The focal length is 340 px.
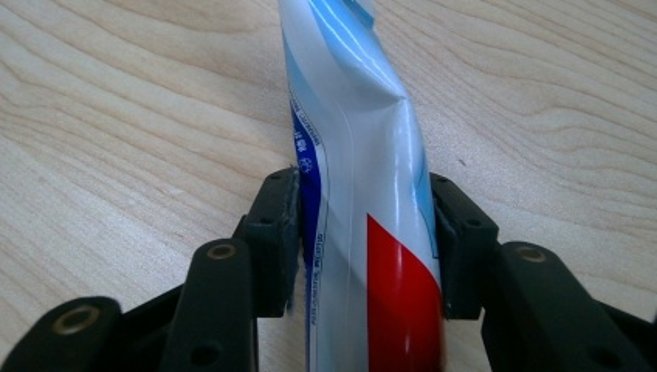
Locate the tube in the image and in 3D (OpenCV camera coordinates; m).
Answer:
[364, 194], at (0.008, 0.002, 0.076)

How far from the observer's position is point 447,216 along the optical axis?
0.08 meters

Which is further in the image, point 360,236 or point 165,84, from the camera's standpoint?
point 165,84

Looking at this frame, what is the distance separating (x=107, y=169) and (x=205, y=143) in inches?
1.34

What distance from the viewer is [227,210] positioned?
111 mm

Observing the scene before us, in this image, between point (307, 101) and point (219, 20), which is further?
point (219, 20)

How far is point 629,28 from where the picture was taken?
120 millimetres

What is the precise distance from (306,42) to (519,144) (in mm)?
82

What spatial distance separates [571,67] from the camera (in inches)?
4.64

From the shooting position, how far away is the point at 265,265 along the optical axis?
0.07m

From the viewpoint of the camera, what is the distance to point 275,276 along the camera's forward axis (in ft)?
0.24

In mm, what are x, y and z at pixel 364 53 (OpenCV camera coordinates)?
(8, -27, 69)

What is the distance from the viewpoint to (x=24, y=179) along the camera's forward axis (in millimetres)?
113

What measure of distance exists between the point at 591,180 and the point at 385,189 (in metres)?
0.09

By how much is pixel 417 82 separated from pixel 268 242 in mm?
80

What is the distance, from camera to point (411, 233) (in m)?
0.07

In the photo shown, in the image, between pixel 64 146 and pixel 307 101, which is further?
pixel 64 146

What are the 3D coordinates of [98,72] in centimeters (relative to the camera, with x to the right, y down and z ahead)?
(-8.1, -4.0, 11.7)
